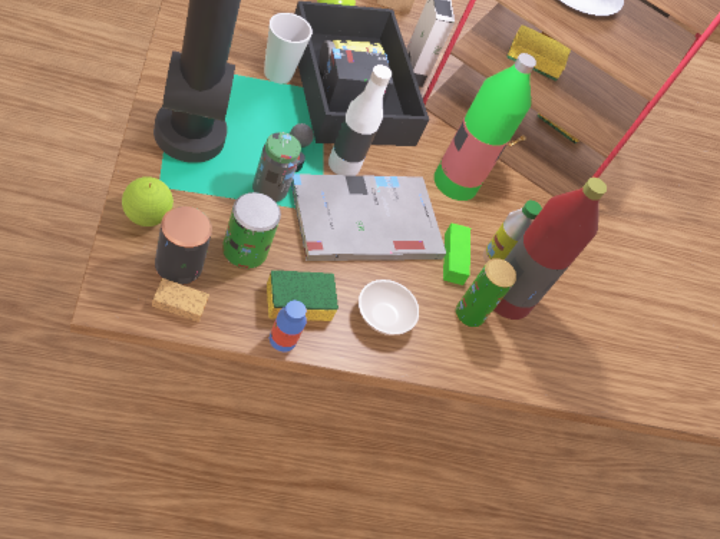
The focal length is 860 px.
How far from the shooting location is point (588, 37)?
1.480 m

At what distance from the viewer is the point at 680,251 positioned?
168.4 centimetres

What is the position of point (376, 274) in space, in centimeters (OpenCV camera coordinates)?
(2.8, 0.8, 144.1)

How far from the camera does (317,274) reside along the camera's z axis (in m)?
1.358

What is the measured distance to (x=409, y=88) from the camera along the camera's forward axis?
1644 mm

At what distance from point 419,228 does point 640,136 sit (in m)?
0.645

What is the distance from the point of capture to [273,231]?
131.1cm

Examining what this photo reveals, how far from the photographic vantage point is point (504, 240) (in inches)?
57.69

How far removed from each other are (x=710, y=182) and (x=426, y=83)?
2.108 feet

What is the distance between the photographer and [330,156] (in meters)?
1.539

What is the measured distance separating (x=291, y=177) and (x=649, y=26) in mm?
708

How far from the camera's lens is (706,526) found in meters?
2.307

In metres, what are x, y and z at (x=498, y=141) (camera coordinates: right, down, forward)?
(0.235, -0.218, 1.462)

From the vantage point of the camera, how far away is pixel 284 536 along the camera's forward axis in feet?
6.466

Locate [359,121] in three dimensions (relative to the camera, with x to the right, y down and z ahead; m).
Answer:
(-0.001, -0.248, 1.432)

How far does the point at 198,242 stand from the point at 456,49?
65.8 centimetres

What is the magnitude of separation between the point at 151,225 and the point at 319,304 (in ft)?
0.954
